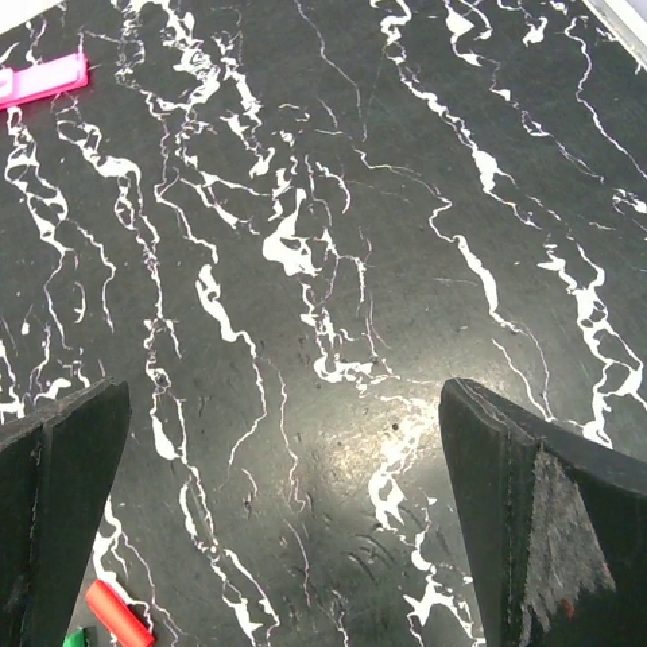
Relative to my fingers, the red pen cap @ [112, 612] is on my left.
From the lens, the red pen cap @ [112, 612] is about twenty-six centimetres away.
